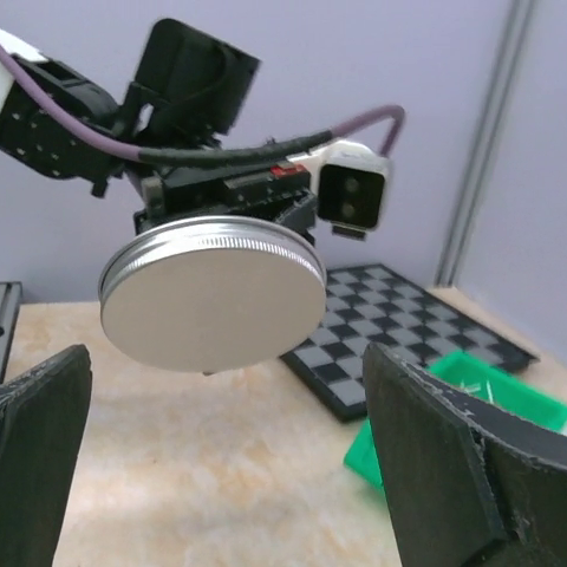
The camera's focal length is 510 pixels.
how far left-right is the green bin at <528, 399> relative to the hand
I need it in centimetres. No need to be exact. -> Looks like 28 centimetres right.
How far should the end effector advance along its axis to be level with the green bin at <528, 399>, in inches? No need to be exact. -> Still 6 inches.
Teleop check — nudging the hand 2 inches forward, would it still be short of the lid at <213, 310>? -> No.
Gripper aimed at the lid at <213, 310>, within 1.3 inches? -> Yes.
